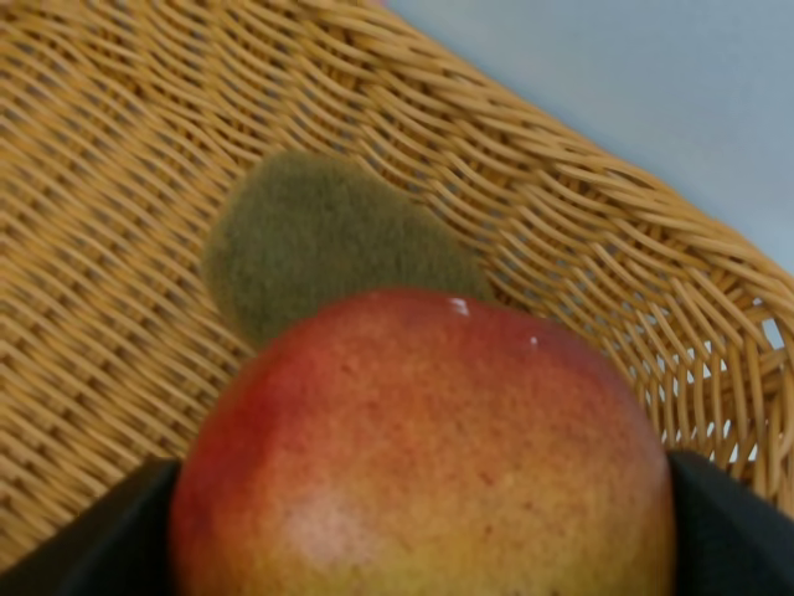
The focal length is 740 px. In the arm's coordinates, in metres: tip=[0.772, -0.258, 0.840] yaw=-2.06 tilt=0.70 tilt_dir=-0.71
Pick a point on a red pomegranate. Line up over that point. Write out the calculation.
Red pomegranate: at (428, 448)
Going straight down, the gripper lands at: (424, 495)
Error right in the image ≈ -0.007 m
Error up in the image ≈ 0.004 m
Image right, in the arm's axes = (cos(yaw), sin(yaw)) = (cos(-2.06), sin(-2.06)) = (-0.470, -0.883)
Image up, in the arm's axes = (-sin(yaw), cos(yaw)) = (0.883, -0.470)
Move = error right × image right + error up × image up = -0.007 × (-0.470, -0.883) + 0.004 × (0.883, -0.470) = (0.007, 0.004) m
Target = tip + move = (0.772, -0.258) + (0.007, 0.004) = (0.779, -0.254) m
Length of the move = √(0.007² + 0.004²) = 0.008 m
Already lined up (within 0.02 m)? 0.008 < 0.02, so yes
